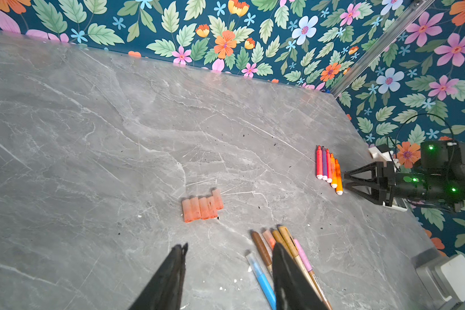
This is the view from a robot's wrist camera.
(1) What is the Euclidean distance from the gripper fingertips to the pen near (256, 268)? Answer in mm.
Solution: The pen near (256, 268) is 293 millimeters away.
